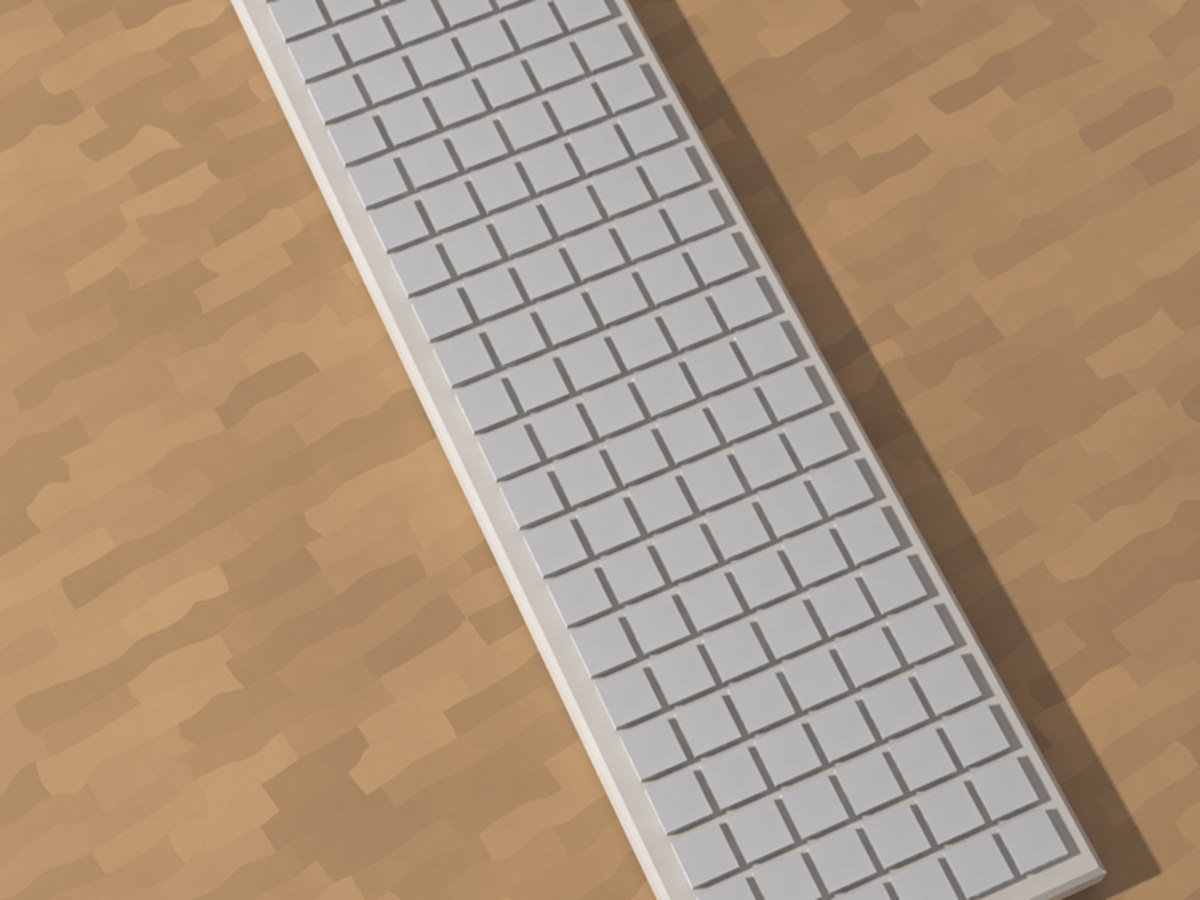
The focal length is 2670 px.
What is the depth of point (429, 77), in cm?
95.0
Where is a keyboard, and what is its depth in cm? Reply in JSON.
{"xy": [664, 461], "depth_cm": 88.7}
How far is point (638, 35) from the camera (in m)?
0.962
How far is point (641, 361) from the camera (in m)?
0.902
